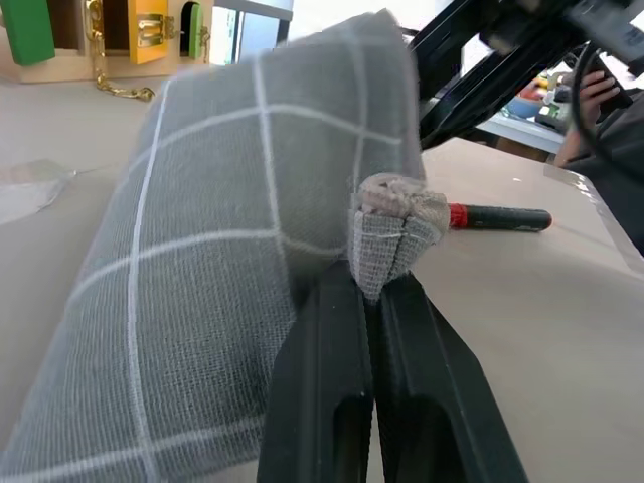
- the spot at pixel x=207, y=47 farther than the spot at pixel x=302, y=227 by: 52.0 cm
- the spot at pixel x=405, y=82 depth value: 12.8 cm
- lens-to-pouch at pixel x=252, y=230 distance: 9.7 cm
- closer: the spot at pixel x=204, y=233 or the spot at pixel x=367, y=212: The spot at pixel x=367, y=212
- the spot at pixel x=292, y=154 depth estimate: 11.5 cm
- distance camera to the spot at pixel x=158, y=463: 7.3 cm
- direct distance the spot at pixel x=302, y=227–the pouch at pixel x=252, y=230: 1.3 cm
